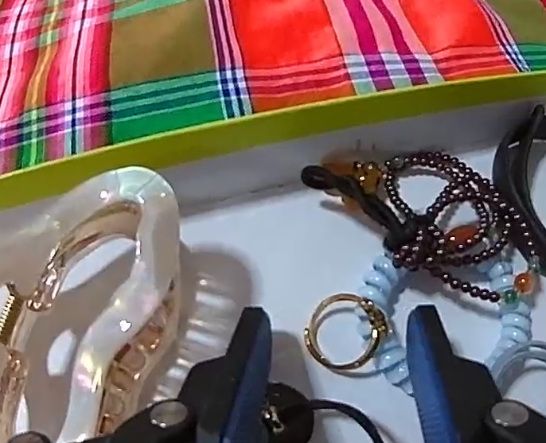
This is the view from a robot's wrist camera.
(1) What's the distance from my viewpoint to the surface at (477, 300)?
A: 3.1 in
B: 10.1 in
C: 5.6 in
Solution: C
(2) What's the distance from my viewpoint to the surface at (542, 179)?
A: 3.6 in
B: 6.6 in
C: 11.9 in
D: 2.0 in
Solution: B
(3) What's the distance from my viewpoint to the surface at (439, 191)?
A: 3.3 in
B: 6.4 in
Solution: B
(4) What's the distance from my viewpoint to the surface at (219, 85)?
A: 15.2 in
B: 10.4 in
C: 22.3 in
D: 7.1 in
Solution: D
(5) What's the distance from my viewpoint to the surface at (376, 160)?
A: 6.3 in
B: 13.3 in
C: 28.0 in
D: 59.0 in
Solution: A
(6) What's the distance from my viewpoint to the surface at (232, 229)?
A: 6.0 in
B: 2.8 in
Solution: A
